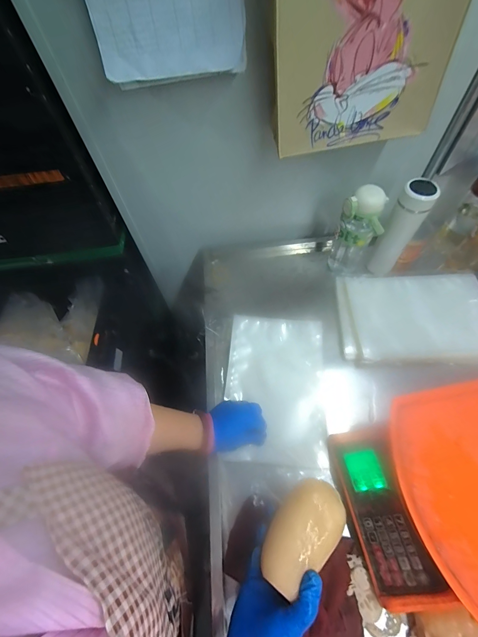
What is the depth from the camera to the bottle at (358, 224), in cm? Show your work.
Edges: (373, 184), (347, 273)
Physical size across the view ≈ 21.5 cm
Size in the image = √((373 − 347)² + (273 − 184)²) = 93 px
Focal length ≈ 290 px
Distance = focal length × physical size ÷ size in the image = 290 × 21.5 ÷ 93 = 67.0 cm
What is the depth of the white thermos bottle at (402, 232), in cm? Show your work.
Edges: (430, 179), (372, 274)
Physical size across the view ≈ 24.7 cm
Size in the image = √((430 − 372)² + (274 − 179)²) = 111 px
Distance = focal length × physical size ÷ size in the image = 290 × 24.7 ÷ 111 = 64.5 cm
